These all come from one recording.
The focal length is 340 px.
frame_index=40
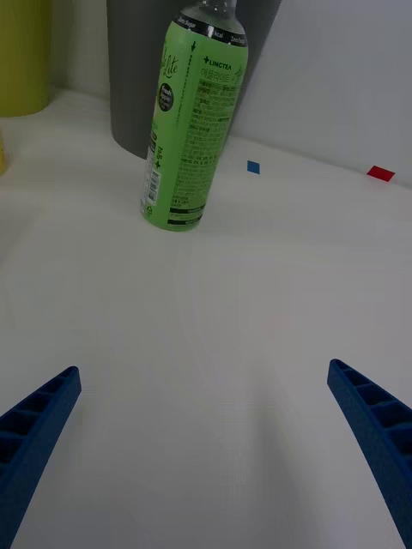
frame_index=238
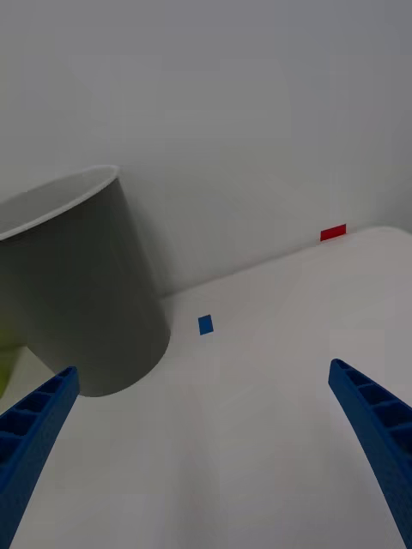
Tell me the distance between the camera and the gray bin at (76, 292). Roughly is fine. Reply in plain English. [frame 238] Depth: 330 mm.
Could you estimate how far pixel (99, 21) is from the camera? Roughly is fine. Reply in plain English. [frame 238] I'd say 371 mm.
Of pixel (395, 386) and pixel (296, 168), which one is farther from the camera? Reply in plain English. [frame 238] Pixel (296, 168) is the farther one.
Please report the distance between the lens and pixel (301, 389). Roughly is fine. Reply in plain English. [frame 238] I'd estimate 338 mm.
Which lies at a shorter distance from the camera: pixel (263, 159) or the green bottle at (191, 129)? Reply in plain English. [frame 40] It looks like the green bottle at (191, 129) is nearer.
